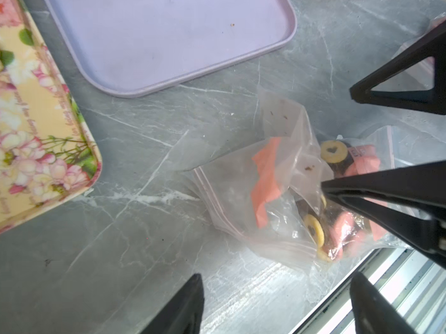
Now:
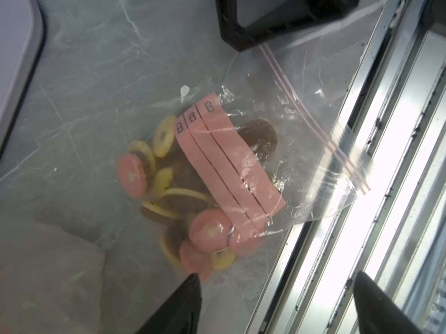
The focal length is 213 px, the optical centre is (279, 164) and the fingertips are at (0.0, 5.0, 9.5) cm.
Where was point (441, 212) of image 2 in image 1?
[435, 310]
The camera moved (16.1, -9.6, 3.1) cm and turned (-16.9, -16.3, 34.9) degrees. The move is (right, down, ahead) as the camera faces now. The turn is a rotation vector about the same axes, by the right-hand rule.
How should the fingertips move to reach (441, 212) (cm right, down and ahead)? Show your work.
Same point in image 1: (435, 310)
Lens distortion: small
Without the rotation = (435, 310) rotated by (16.9, 16.3, -34.9) degrees = (589, 112)
Shift in x = 589 - 441 = 148 px
Pixels from centre = 589 - 279 = 310 px
Depth = (focal length * move right - pixels from centre * move ahead) / shift = (213 * 16.1 - 310 * 3.1) / 148 = (3429.3 - 961) / 148 = 2468.3 / 148 = 16.7 cm
Right of the camera ~ 12.7 cm
Down from the camera ~ 3.6 cm
Offset = (right, down, depth) - fingertips = (12.7, 3.6, 16.7) - (0.0, 5.0, 9.5) = (12.7, -1.4, 7.2) cm
If I closed now, would that point be between the fingertips? no
